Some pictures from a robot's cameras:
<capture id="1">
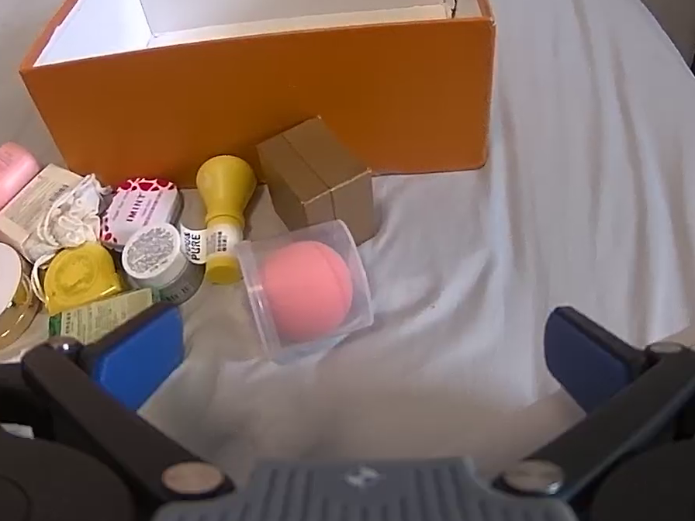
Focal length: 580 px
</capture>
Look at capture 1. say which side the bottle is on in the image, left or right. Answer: left
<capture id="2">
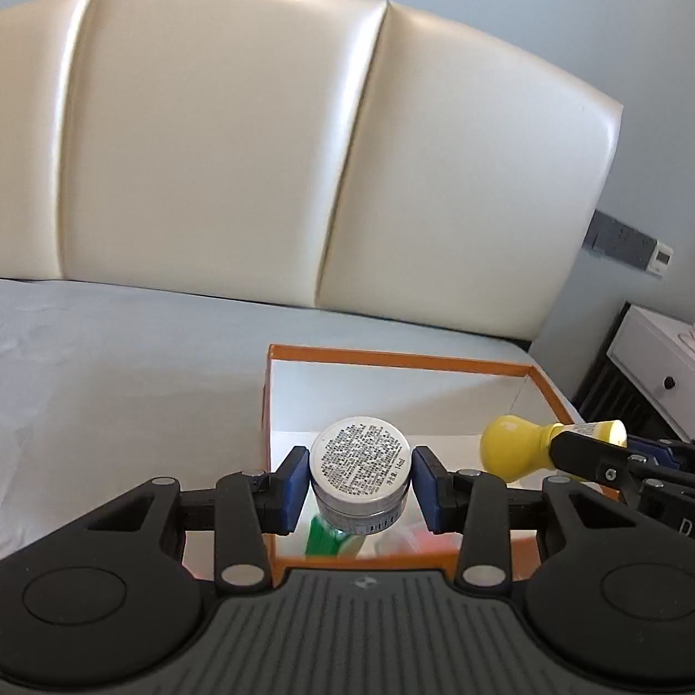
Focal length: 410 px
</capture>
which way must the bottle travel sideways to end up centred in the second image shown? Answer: left
